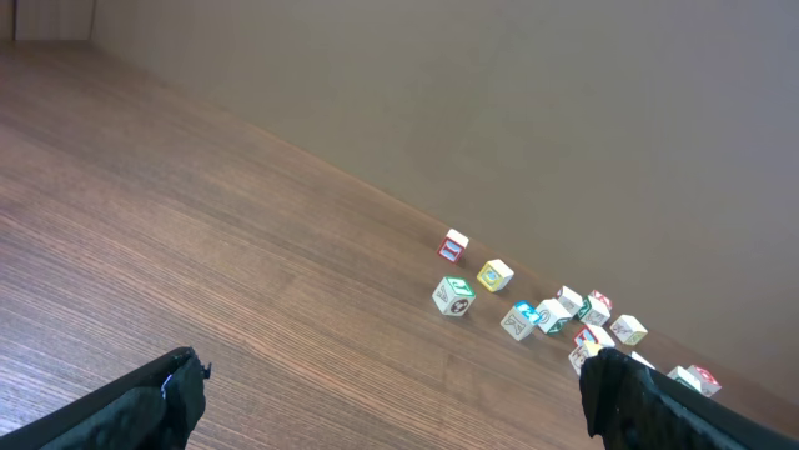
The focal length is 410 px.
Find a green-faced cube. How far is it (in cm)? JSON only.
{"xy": [455, 296], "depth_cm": 42.6}
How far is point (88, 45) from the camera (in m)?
0.58
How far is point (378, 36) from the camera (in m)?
0.54
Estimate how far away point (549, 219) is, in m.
0.61
